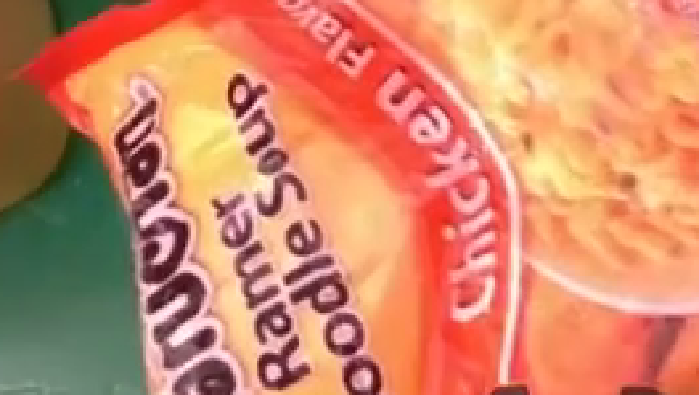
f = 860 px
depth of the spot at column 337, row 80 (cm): 14
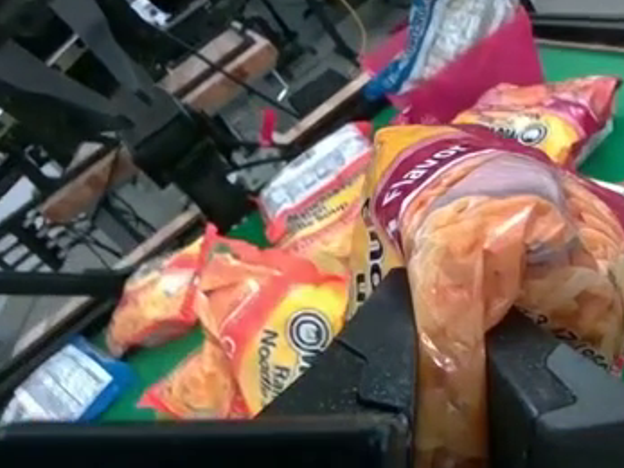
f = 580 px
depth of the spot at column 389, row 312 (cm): 8
